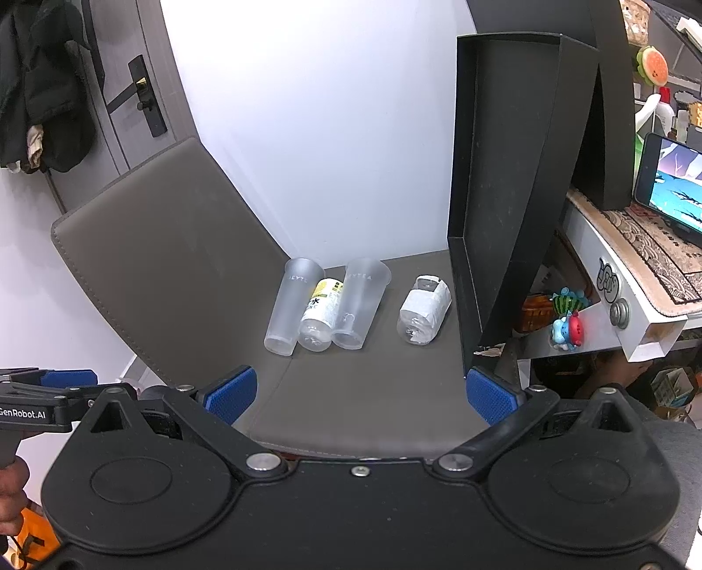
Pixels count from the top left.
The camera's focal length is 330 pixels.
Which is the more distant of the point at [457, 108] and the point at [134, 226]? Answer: the point at [457, 108]
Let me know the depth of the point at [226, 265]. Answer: roughly 53.5 cm
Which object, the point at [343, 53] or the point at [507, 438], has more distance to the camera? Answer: the point at [343, 53]
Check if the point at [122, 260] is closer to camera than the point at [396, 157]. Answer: yes
